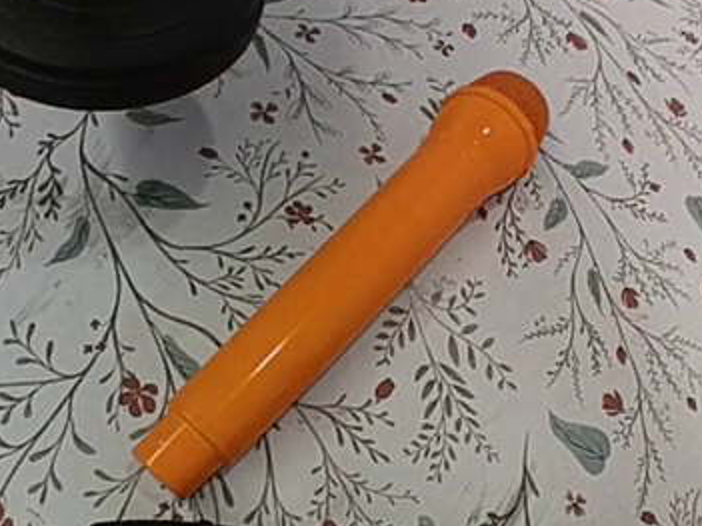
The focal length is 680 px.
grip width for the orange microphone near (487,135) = 3 cm.
